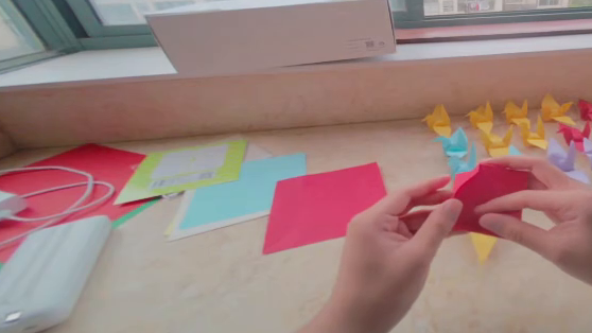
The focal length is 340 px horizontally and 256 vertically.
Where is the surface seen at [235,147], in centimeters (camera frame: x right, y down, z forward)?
(-10.0, -4.8, 68.7)

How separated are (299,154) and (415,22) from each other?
503 millimetres

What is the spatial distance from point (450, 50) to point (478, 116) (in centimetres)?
17.5

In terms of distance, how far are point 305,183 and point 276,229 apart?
89 millimetres

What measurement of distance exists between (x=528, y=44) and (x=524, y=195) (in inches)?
18.53

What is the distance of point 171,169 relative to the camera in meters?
0.649

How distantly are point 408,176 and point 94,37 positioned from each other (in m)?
0.842

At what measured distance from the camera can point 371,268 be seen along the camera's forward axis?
254 mm

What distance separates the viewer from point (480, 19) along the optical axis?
0.682 metres

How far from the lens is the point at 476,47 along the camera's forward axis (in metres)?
0.522

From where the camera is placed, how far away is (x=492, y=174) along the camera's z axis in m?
0.264

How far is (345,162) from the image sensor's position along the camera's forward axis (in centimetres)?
56.1

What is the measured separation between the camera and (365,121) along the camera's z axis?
0.682 metres

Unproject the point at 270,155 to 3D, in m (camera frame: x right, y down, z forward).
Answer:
(-0.040, -0.024, 0.634)

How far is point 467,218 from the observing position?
263 millimetres

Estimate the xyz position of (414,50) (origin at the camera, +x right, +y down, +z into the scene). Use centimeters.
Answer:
(19.5, -26.9, 55.5)

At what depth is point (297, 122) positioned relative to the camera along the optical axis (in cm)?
70.8
